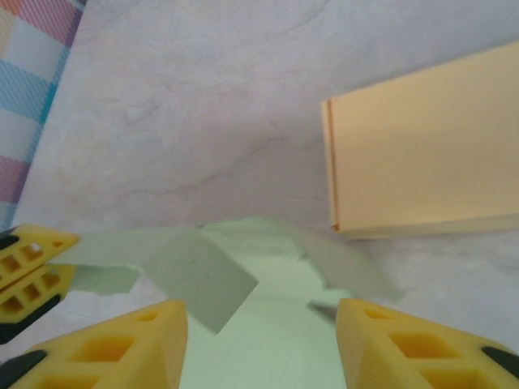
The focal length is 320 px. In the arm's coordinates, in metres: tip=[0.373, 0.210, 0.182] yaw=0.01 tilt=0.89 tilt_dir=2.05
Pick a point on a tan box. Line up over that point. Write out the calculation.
Tan box: pixel (422, 143)
Spot straight below the gripper: (374, 302)
Error right in the picture ~ 0.049 m
Error up in the picture ~ 0.096 m
Picture right, in the arm's axes = (cos(yaw), sin(yaw)) = (cos(0.01), sin(0.01)) = (1.000, 0.010)
Picture up, in the arm's axes = (-sin(yaw), cos(yaw)) = (-0.010, 1.000)
Move = error right * picture right + error up * picture up = 0.049 * (1.000, 0.010) + 0.096 * (-0.010, 1.000) = (0.048, 0.096) m
New position = tip + move = (0.373, 0.210) + (0.048, 0.096) = (0.421, 0.306) m
Distance to move = sqrt(0.048**2 + 0.096**2) = 0.107 m
Lined up before the move (within 0.02 m)? 0.107 >= 0.02, so no
